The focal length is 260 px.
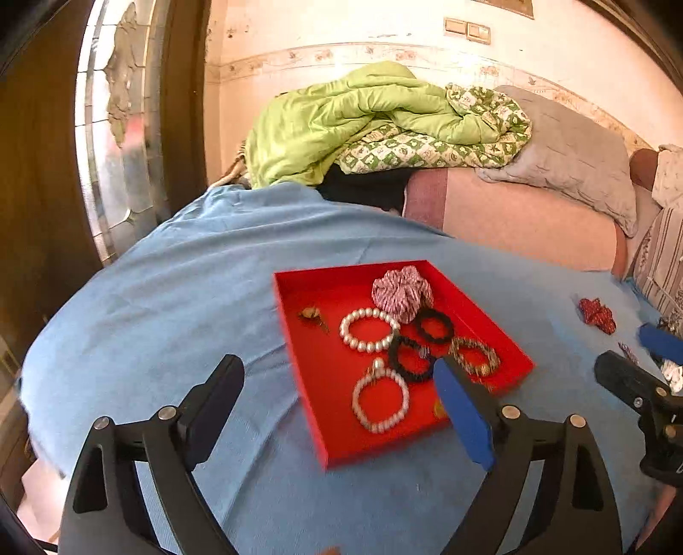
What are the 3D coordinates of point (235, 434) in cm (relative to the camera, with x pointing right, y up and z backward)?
(-8.5, -12.2, -17.8)

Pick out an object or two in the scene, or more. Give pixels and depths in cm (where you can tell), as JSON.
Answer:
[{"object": "stained-glass door", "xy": [111, 150]}, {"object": "gold earring", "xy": [312, 314], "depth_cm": 30.4}, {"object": "green quilt", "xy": [363, 115], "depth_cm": 62.0}, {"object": "checked scrunchie", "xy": [401, 293], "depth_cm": 31.1}, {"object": "leopard scrunchie", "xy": [474, 357], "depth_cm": 27.0}, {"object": "red tray", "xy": [299, 342]}]

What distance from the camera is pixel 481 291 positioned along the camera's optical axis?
39.5cm

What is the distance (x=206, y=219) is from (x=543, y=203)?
858 millimetres

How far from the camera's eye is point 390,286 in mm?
333

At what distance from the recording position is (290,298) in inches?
13.21

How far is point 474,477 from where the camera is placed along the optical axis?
6.01 inches

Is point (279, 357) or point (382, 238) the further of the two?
point (382, 238)

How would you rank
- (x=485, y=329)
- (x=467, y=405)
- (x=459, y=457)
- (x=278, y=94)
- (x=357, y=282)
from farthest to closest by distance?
(x=278, y=94) → (x=357, y=282) → (x=485, y=329) → (x=459, y=457) → (x=467, y=405)

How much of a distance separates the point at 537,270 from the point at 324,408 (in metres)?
0.569

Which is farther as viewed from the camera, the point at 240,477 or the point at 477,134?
the point at 477,134

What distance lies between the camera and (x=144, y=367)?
8.32 inches

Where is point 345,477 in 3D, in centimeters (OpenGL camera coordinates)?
(0.4, -14.4, -15.8)

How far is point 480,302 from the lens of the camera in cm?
37.1

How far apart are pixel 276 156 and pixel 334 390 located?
61.2 cm

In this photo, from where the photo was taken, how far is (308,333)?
28.7cm

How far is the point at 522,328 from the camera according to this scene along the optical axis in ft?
1.047

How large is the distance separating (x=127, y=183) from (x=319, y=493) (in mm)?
1002
